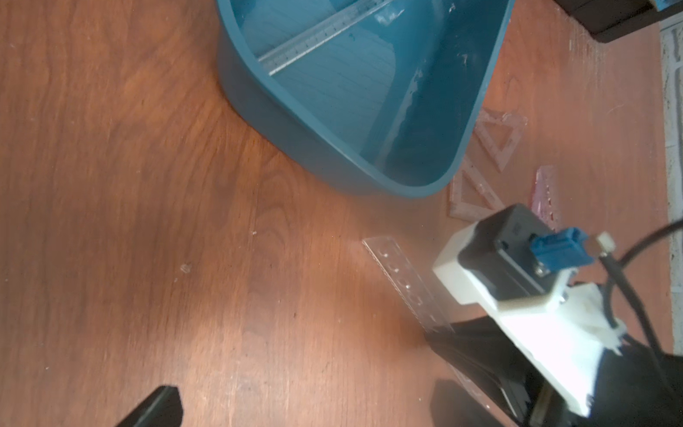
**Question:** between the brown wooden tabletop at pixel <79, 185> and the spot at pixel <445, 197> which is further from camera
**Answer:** the spot at pixel <445, 197>

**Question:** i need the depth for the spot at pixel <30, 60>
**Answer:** about 5.2 inches

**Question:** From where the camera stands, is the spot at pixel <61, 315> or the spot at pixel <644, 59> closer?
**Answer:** the spot at pixel <61, 315>

